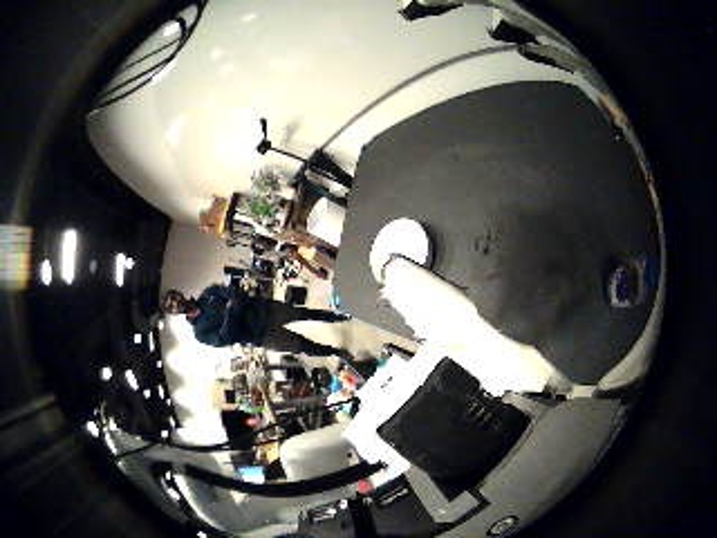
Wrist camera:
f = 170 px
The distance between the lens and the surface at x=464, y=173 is 412 mm.
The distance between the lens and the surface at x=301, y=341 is 1459 mm.
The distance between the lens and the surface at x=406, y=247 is 513 mm.
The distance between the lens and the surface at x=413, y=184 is 558 mm.
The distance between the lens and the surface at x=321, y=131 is 855 mm.
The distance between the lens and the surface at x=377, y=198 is 689 mm.
